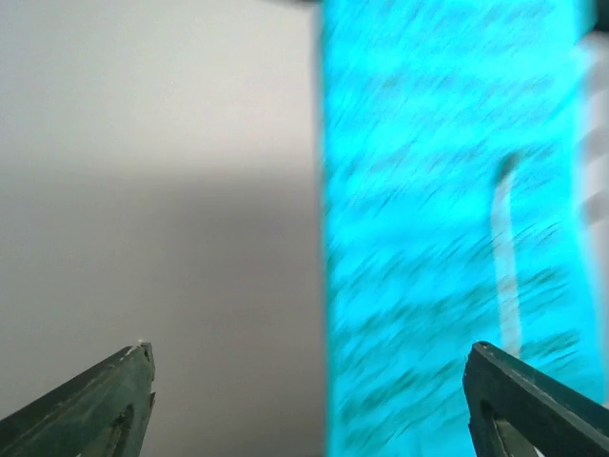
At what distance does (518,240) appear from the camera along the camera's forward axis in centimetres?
22.3

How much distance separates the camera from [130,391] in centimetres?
8.8

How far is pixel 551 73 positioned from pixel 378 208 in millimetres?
145

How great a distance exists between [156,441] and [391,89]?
0.728 ft

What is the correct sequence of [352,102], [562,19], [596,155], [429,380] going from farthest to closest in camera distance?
[596,155], [562,19], [429,380], [352,102]

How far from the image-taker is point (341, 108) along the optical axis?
0.587 feet

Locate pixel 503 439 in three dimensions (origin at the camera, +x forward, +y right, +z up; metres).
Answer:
(0.080, 0.043, -0.045)

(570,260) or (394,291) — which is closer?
(394,291)

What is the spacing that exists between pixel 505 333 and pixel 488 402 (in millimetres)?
156

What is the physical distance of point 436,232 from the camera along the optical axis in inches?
7.87

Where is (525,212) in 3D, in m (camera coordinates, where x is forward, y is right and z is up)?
(0.225, 0.135, 0.012)

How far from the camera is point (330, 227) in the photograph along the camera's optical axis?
181mm

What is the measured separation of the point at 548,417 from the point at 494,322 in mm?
168

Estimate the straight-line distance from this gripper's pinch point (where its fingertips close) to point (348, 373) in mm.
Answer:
98

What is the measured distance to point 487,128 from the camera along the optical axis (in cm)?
21.2

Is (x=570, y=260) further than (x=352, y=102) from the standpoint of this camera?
Yes

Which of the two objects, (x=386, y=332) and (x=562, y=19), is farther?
(x=562, y=19)

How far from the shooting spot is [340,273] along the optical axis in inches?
7.12

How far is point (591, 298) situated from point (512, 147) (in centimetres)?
11.2

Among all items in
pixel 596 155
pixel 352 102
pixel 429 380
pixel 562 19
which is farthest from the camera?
pixel 596 155

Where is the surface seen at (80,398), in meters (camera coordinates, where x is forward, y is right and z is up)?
(0.069, -0.041, -0.031)

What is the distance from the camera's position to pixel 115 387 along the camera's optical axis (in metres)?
0.08

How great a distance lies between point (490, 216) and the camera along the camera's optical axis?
0.706 feet

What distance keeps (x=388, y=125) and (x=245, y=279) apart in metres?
0.12

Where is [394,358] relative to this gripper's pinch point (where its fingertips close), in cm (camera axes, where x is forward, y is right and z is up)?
(9.8, 4.7, -3.1)

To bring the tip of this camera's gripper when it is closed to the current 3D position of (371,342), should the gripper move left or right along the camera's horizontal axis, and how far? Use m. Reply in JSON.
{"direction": "right", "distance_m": 0.034}

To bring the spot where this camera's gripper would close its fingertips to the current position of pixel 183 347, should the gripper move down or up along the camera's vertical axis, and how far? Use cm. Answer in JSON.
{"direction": "down", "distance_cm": 3.0}
